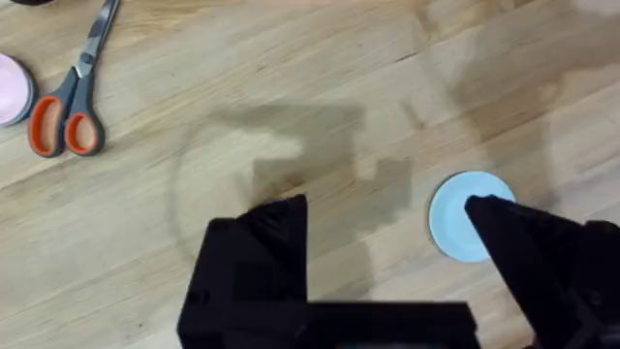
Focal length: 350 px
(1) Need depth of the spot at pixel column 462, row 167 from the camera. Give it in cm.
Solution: Roughly 44.3 cm
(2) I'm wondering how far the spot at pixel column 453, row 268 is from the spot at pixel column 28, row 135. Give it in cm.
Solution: Roughly 52.7 cm
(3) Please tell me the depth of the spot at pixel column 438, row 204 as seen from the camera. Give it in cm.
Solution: Roughly 43.7 cm
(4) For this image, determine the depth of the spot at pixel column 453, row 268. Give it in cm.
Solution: Roughly 45.0 cm
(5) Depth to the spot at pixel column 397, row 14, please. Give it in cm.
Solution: Roughly 42.6 cm
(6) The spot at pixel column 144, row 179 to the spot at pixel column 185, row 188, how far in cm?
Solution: Roughly 4.8 cm
